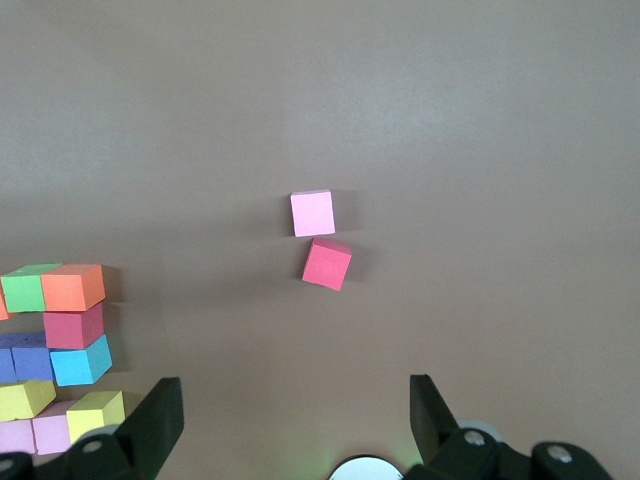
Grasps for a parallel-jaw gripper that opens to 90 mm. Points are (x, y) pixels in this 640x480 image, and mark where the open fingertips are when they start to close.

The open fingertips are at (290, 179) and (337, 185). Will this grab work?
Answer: No

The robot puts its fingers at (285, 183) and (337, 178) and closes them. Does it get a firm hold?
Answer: No

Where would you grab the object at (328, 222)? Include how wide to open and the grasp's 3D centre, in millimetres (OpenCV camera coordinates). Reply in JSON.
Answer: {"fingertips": [[288, 214], [339, 208]], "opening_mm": 78, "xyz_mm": [-13, -46, 589]}

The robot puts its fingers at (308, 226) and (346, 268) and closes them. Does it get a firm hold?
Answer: No

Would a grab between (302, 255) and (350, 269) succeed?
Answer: Yes

